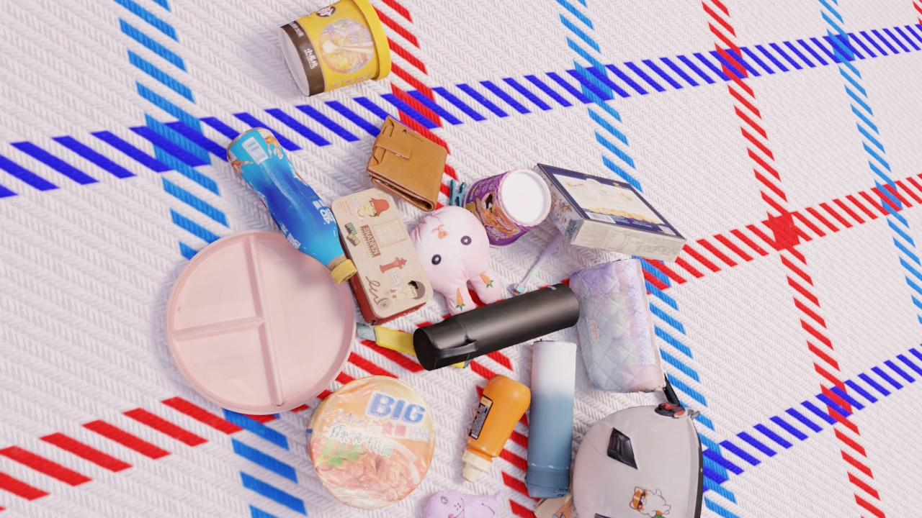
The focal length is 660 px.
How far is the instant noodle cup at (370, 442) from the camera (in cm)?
81.0
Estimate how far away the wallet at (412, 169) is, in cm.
90.8
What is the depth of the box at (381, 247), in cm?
87.9
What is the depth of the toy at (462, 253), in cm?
93.2
